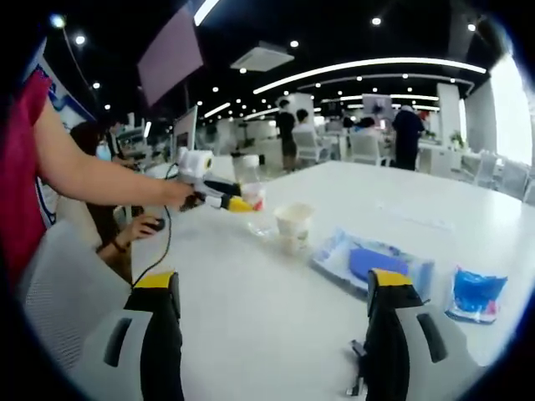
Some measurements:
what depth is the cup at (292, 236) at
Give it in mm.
Roughly 299 millimeters from the viewpoint.
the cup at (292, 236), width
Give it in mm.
The cup at (292, 236): about 55 millimeters.
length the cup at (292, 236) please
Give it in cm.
About 8.7 centimeters.
